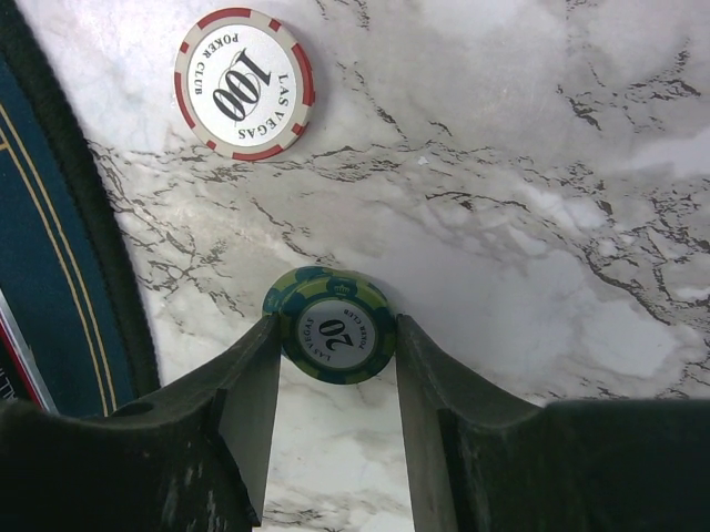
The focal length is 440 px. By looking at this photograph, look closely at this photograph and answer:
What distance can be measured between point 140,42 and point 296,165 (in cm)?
5.9

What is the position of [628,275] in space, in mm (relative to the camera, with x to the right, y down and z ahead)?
(85, 2, 135)

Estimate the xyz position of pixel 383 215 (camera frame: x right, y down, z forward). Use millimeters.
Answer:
(8, -17, 139)

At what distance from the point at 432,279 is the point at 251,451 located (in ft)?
0.250

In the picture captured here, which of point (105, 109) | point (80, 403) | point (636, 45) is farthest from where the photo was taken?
point (80, 403)

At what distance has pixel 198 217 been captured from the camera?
14.8cm

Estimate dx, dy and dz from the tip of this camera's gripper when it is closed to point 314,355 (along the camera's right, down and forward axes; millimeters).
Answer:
(-9, 10, 2)

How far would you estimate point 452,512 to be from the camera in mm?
70

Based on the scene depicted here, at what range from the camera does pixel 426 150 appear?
0.130 metres

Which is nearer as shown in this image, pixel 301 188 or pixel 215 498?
pixel 215 498

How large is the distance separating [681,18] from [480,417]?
11.6 cm

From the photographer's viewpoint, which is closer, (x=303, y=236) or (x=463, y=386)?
(x=463, y=386)

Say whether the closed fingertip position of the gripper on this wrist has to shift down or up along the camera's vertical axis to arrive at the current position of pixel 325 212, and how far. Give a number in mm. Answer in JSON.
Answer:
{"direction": "up", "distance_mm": 38}

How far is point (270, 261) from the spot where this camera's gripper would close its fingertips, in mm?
33

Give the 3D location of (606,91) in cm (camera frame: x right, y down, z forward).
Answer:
(6.8, -4.9, 11.8)

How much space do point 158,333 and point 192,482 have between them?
0.112 m

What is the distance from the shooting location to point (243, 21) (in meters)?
0.115

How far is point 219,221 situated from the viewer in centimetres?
14.7

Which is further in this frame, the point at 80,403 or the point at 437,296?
the point at 80,403

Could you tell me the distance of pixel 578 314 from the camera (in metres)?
0.142

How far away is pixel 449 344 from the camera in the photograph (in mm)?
152

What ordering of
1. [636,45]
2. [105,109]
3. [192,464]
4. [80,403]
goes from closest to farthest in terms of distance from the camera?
1. [192,464]
2. [636,45]
3. [105,109]
4. [80,403]

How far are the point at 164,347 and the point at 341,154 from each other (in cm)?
10.3

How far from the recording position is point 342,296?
14.2cm

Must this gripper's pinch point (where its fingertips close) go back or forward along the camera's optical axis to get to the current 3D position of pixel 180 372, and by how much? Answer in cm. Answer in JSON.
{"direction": "forward", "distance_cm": 2.5}

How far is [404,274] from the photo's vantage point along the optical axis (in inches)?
5.71

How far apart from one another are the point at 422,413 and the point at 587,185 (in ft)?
0.275
